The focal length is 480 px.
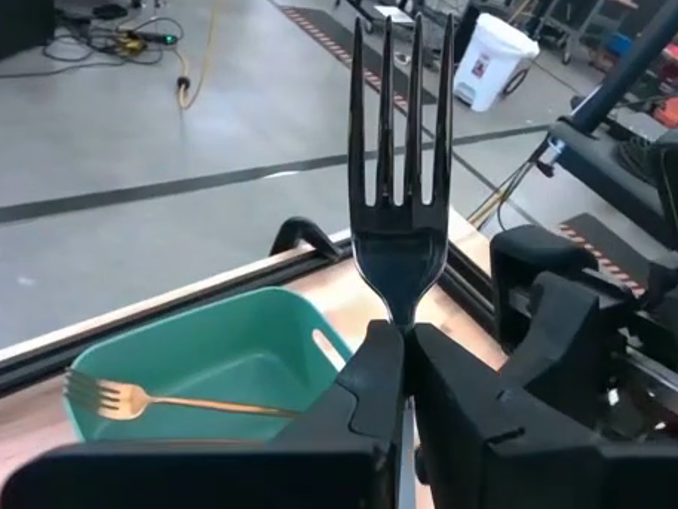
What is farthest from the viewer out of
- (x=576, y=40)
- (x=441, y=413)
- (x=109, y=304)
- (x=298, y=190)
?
(x=576, y=40)

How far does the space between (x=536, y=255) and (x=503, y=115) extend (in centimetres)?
436.3

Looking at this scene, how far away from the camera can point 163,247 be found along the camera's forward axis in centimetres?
175.3

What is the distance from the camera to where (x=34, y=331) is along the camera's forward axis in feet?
4.440

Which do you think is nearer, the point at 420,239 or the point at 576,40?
the point at 420,239

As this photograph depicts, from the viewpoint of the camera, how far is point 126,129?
7.199ft

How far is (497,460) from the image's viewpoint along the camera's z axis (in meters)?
0.054

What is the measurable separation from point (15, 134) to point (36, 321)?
36.92 inches

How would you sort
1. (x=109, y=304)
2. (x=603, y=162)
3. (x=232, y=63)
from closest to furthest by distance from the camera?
(x=603, y=162)
(x=109, y=304)
(x=232, y=63)

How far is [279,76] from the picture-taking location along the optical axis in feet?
10.512

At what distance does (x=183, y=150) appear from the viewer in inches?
88.08

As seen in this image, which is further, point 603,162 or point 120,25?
point 120,25

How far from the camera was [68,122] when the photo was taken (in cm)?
207.7

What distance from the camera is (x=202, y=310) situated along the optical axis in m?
0.396

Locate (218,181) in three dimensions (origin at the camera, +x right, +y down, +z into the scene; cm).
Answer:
(-52.5, -31.9, 214.2)

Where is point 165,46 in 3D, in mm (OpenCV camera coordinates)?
(-1034, -1242, 2923)

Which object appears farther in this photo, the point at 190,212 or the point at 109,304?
the point at 190,212

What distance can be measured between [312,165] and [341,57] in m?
1.743

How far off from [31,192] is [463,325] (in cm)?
169.5

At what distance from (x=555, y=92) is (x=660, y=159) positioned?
5.626 meters

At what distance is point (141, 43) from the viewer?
2795 millimetres

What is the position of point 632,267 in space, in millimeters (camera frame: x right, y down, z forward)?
(1783, 81, 2810)

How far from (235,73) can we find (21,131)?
1385 mm
